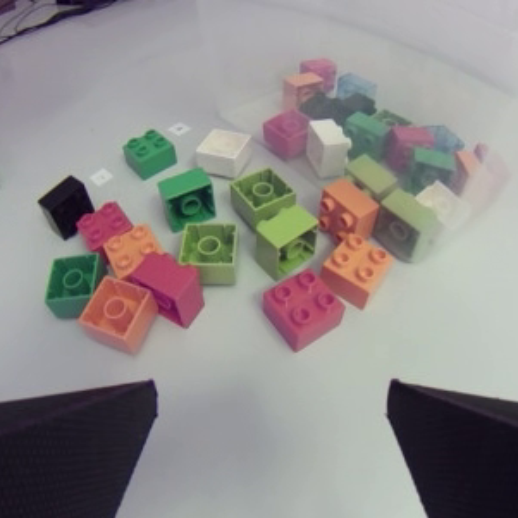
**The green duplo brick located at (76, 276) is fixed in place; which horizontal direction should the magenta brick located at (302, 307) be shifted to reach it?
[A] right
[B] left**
B

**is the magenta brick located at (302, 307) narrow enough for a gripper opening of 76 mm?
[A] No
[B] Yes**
B

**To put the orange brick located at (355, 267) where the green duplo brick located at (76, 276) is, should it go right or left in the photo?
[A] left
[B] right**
A

